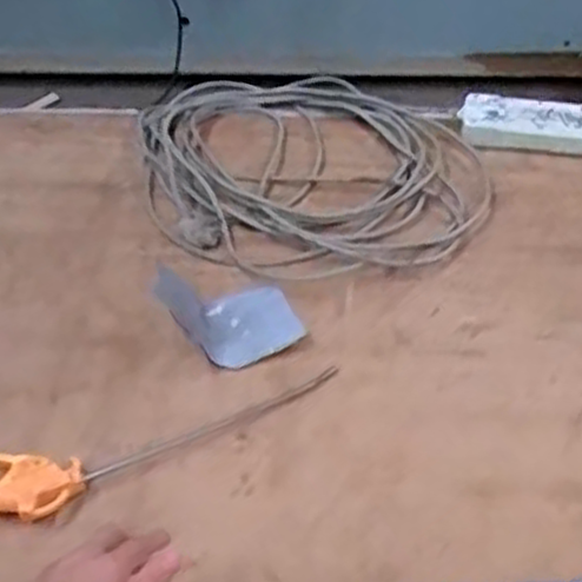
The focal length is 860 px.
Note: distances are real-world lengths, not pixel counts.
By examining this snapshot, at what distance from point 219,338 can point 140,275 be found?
129 millimetres

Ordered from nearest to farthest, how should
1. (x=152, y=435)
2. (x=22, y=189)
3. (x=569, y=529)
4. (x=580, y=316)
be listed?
(x=569, y=529) < (x=152, y=435) < (x=580, y=316) < (x=22, y=189)

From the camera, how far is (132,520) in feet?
2.289

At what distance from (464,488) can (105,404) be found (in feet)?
1.073

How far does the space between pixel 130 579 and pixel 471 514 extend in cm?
28.7

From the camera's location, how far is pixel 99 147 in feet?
3.447

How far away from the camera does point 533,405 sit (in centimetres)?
75.8

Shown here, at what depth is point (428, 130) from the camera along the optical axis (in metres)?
1.052

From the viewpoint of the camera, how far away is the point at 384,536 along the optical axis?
0.687m

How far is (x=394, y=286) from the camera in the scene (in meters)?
0.876

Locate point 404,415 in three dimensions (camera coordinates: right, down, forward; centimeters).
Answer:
(10.2, 11.1, 76.0)

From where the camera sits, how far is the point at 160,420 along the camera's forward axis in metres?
0.770

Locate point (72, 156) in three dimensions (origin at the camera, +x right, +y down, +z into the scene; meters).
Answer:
(-0.261, -0.162, 1.045)

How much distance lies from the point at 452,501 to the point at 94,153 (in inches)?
23.81

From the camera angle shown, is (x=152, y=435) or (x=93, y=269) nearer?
(x=152, y=435)

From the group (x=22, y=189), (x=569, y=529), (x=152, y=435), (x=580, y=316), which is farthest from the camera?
(x=22, y=189)

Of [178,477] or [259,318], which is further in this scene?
[259,318]

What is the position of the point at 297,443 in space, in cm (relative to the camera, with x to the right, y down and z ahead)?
(0.6, 13.2, 74.7)

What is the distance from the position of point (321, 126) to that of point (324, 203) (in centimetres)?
14.7

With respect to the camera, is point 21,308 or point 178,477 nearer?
point 178,477

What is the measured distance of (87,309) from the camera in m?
0.870

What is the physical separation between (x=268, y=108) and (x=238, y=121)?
47 mm

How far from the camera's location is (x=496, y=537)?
675 millimetres
